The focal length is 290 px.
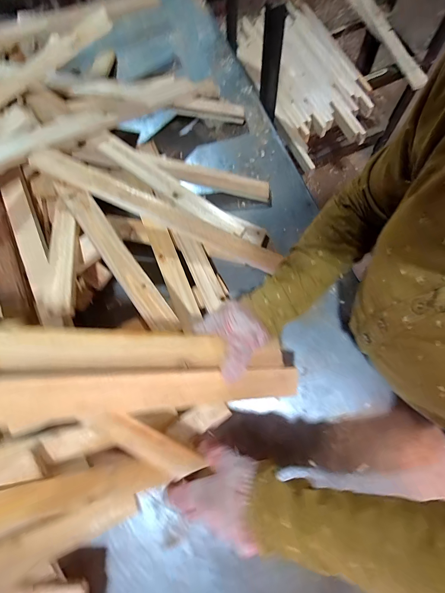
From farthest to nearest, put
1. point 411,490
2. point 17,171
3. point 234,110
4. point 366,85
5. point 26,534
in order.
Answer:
point 366,85 > point 234,110 > point 17,171 > point 411,490 > point 26,534

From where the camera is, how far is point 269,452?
0.507m

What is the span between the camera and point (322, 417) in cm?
51.2

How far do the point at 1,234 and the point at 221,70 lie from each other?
2.021 feet

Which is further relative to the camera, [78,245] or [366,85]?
[366,85]

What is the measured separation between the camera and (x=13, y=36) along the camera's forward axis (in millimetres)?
591

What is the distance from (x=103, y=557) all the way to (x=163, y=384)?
0.379 m

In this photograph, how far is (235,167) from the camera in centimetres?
64.6

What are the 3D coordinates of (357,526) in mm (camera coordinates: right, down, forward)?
(127, 214, 286)

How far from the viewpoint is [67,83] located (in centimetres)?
56.1

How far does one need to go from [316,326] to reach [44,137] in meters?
0.579

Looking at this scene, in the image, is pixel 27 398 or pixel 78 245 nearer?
pixel 27 398

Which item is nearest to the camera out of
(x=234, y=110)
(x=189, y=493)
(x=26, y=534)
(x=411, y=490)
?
(x=189, y=493)

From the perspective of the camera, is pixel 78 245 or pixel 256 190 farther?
pixel 256 190

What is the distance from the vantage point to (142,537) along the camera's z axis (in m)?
0.493

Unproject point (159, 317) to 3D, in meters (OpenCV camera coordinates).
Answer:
(-0.094, 0.030, 0.443)

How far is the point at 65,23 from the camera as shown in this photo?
2.041 ft

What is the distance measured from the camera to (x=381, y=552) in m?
0.267

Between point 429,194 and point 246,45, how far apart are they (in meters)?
1.113

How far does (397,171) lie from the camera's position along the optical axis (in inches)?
11.16

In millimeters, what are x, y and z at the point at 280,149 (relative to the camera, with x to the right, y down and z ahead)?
(128, -330, 639)

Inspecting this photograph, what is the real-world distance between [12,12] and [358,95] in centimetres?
106.4

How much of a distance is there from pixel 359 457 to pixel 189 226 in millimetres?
477
